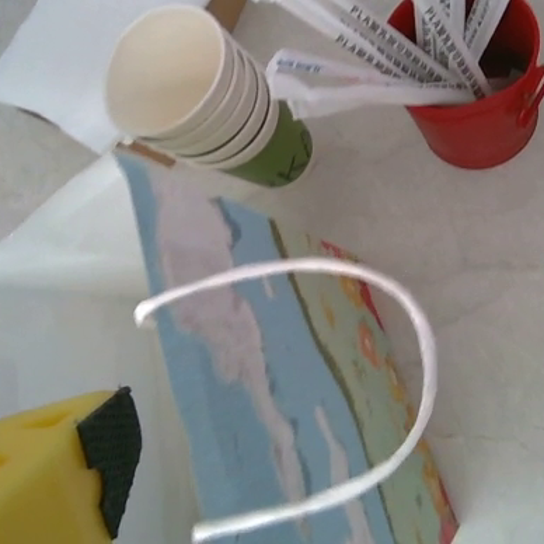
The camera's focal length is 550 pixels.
Query: Looking down the gripper's axis, how far ahead of the tips is the red cup? Answer in mm.
Result: 283
Query: Which side would I find the red cup on relative to my fingers, left or right?
Result: right
